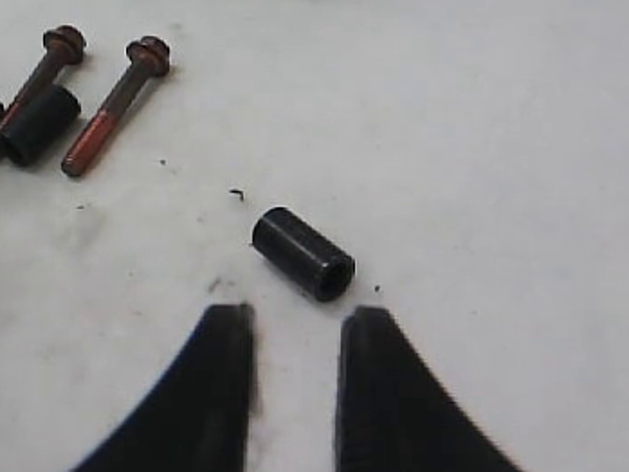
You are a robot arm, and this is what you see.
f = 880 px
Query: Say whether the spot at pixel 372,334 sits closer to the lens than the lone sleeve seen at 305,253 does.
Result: yes
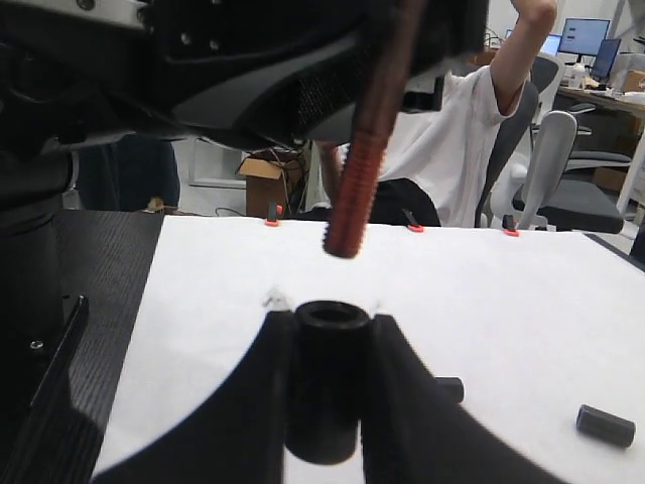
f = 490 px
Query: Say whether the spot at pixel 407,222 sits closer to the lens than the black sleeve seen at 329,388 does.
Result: no
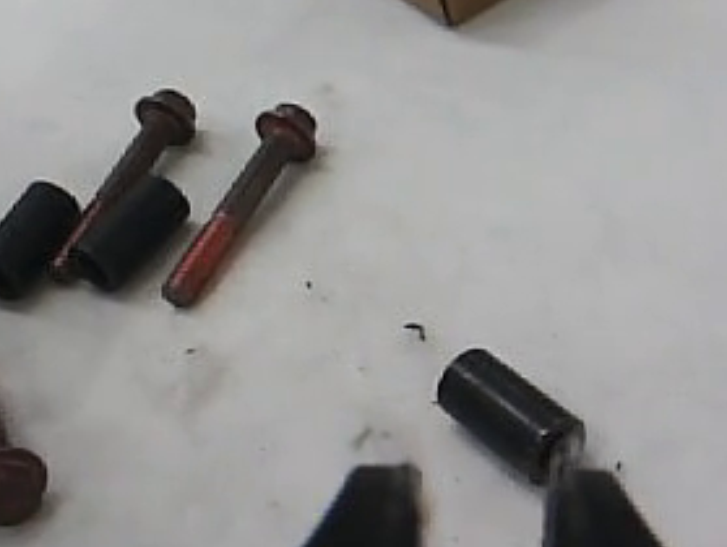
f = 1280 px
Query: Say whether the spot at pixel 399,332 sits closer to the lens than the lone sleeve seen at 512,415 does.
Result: no
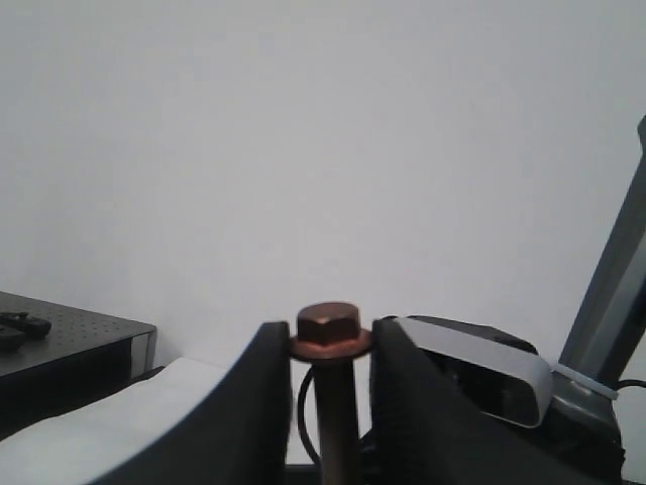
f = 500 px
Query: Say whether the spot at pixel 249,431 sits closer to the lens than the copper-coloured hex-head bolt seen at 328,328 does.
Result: yes
